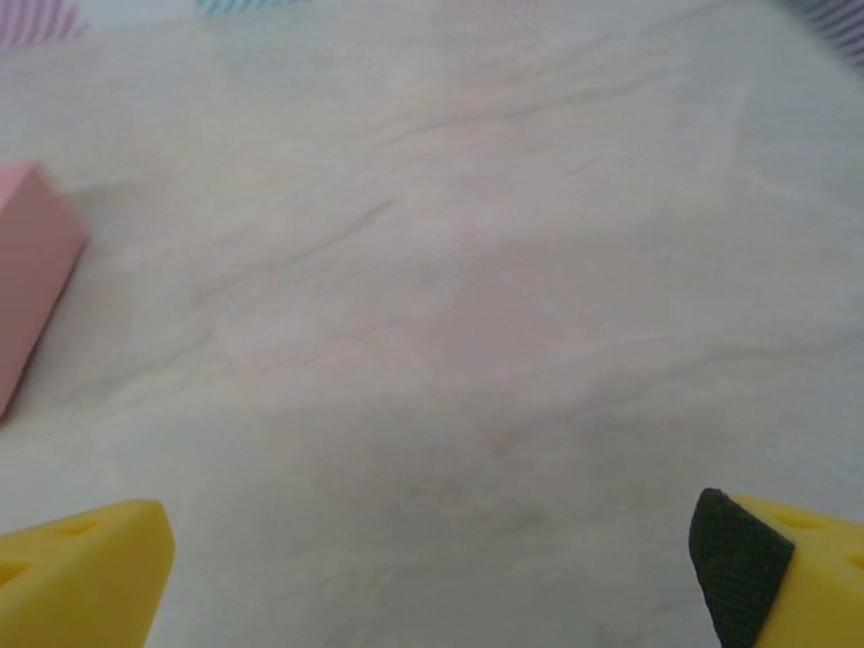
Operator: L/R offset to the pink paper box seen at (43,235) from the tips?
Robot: Probably 16 centimetres left.
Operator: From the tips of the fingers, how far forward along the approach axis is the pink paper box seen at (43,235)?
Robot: Around 15 centimetres to go.
